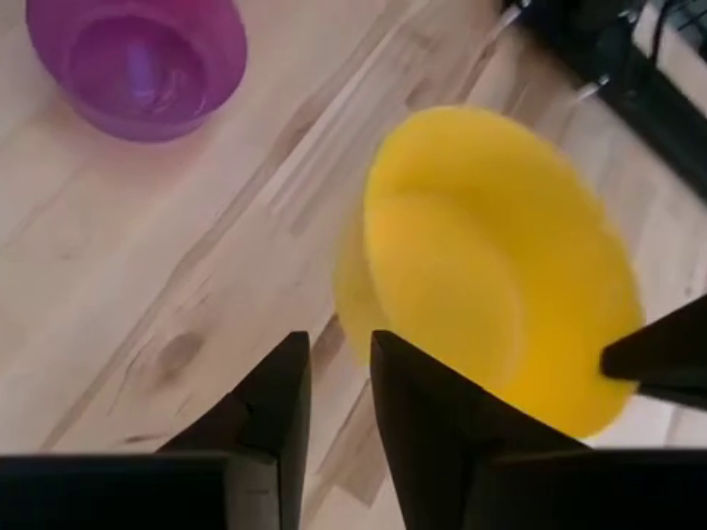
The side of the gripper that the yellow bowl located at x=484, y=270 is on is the right.
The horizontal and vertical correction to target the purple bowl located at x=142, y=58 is 0.116 meters to the left and 0.074 meters up.
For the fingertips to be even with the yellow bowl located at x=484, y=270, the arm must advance 0.094 meters.
